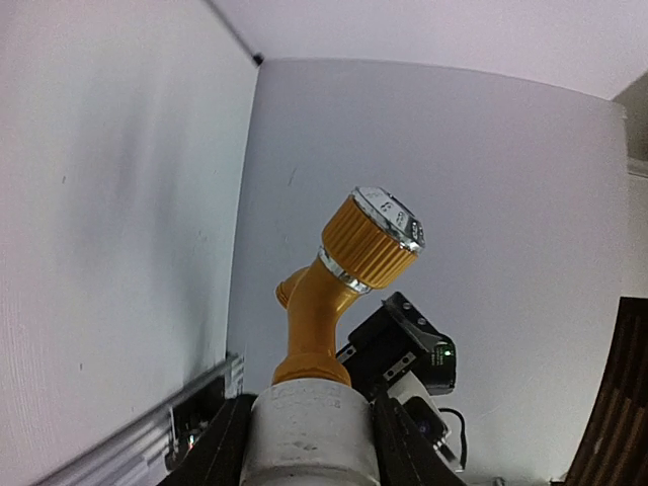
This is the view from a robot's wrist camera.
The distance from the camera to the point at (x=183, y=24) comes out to 45 centimeters.
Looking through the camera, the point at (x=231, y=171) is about 71 centimeters away.
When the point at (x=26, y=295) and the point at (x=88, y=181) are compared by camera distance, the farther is the point at (x=88, y=181).
